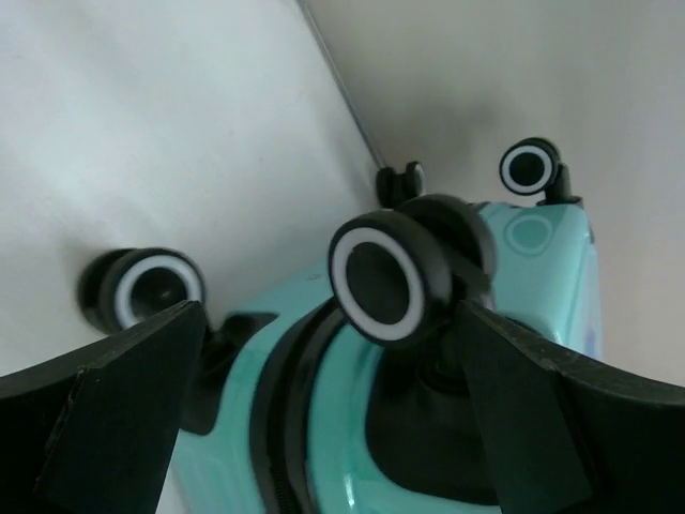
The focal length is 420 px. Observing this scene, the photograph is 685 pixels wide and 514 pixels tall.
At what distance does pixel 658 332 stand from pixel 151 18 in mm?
783

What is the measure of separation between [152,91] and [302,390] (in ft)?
0.740

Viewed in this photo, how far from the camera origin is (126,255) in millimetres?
232

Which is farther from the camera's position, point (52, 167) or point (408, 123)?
point (408, 123)

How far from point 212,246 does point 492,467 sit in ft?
0.837

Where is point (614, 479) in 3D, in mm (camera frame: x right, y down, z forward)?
(43, 34, 66)

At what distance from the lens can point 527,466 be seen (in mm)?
94

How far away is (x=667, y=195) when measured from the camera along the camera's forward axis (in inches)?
19.09

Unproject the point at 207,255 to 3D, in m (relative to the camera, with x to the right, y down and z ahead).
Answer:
(-0.101, -0.004, 0.314)

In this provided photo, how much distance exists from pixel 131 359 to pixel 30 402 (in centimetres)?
3.2

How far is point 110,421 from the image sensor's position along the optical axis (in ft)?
0.305

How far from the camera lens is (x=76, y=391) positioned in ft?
0.268

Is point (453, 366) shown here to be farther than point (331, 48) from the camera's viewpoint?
No

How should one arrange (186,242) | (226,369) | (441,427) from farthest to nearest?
(186,242), (226,369), (441,427)

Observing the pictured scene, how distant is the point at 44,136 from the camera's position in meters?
0.231

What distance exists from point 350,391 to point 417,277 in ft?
0.263

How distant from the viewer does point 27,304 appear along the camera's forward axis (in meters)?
0.218

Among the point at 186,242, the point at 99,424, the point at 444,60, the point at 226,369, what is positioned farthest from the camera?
the point at 444,60

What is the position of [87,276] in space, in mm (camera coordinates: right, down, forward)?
(-146, 9, 239)

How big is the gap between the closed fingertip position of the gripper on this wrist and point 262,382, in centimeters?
8.0

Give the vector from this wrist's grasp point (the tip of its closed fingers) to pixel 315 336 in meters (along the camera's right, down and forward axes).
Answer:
(-0.009, 0.022, 0.066)

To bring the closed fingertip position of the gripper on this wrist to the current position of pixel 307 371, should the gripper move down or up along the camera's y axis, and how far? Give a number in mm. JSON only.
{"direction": "down", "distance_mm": 37}

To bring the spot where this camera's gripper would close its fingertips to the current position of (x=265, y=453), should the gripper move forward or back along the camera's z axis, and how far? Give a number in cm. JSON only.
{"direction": "forward", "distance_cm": 4.6}

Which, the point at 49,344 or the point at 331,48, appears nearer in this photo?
the point at 49,344

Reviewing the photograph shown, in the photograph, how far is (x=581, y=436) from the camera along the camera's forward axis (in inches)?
2.84

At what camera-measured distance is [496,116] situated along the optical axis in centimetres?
48.5

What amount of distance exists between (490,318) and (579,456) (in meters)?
0.053
